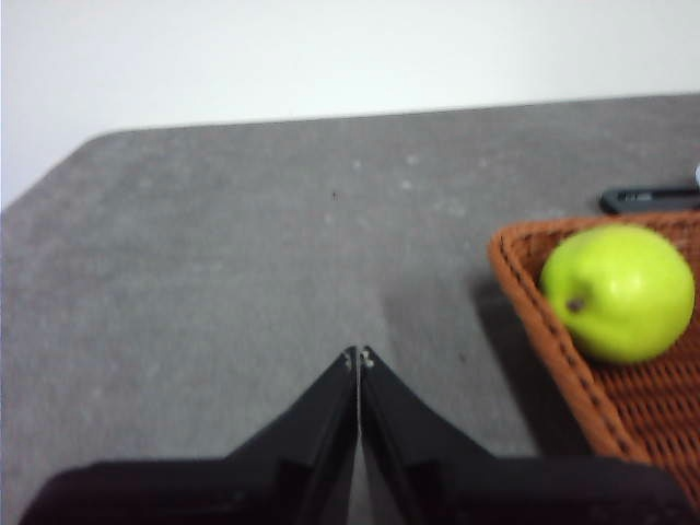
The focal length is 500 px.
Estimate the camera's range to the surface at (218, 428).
263 mm, roughly.

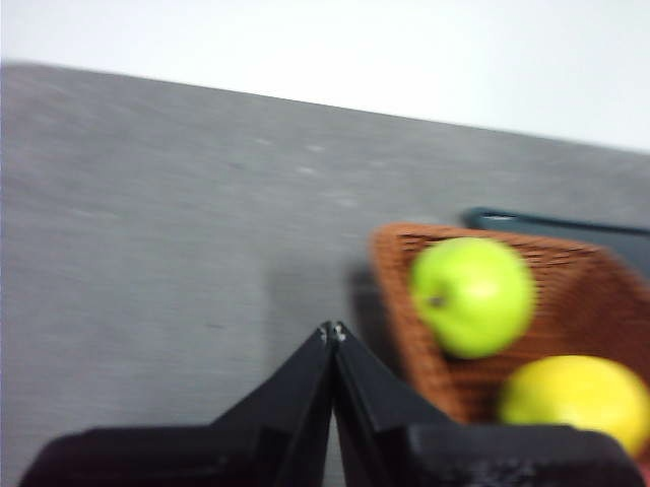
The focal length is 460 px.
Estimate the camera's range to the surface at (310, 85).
704 mm, roughly.

